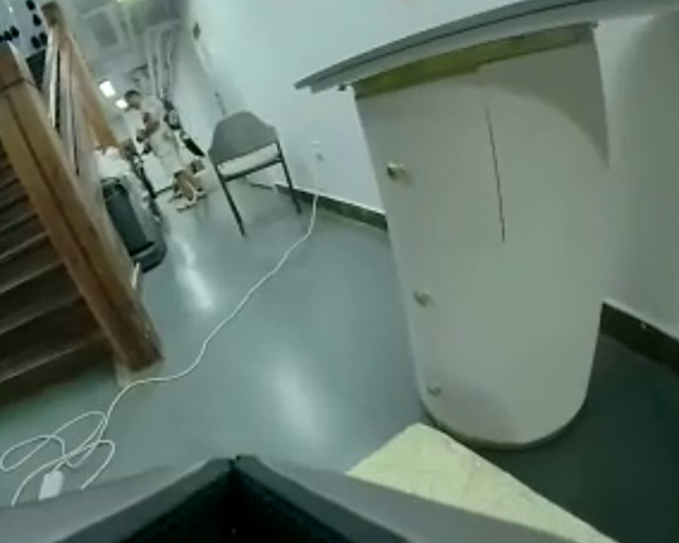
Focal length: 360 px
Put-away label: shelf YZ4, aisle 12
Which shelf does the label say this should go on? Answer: Shelf YZ4
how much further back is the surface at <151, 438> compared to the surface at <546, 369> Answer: 0.32 meters
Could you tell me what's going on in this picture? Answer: It's a tilted view of an indoor hallway with a shiny grey floor, a rounded white cabinet, a chair by the wall, wooden stairs on the left and someone in the background.
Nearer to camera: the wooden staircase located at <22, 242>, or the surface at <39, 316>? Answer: The surface at <39, 316>
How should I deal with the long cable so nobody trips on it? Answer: Coil it up neatly against the wall.
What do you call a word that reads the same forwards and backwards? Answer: It's called a palindrome.
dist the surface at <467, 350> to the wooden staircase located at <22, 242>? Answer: 2.24 meters
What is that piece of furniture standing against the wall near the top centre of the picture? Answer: It's a chair with a grey back and dark legs.
